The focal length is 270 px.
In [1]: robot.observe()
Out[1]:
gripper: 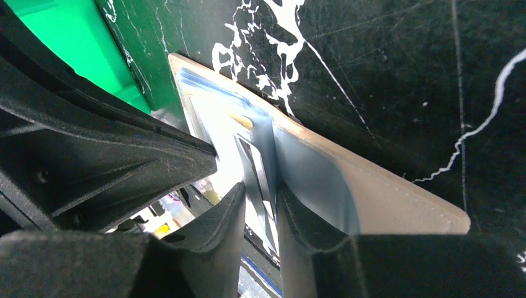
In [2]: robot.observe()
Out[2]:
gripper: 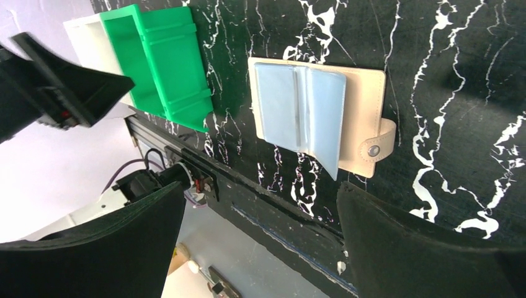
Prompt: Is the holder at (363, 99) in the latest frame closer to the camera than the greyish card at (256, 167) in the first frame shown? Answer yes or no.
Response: No

